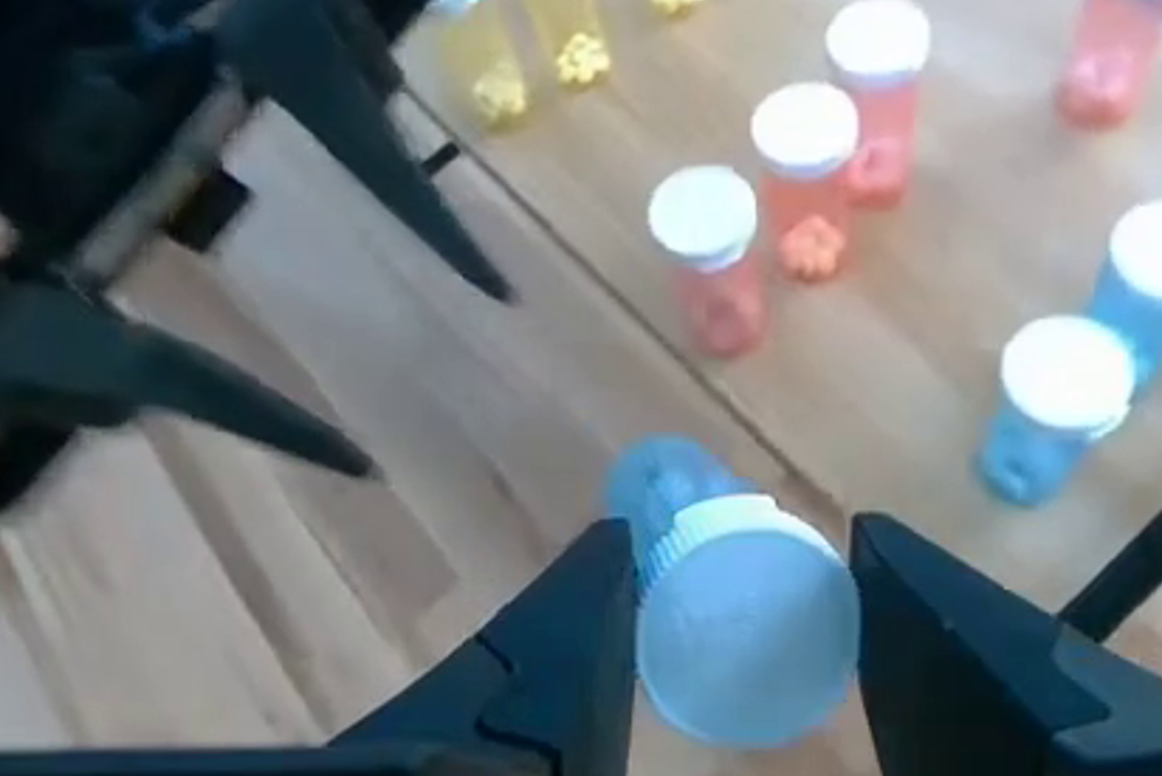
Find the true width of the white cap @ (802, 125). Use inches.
1.0 in
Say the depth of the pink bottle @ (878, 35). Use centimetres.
24.0 cm
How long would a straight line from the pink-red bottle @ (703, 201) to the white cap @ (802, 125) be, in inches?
1.3 in
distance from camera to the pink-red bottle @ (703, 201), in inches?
8.9 in
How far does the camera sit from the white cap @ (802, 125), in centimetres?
23.2 cm
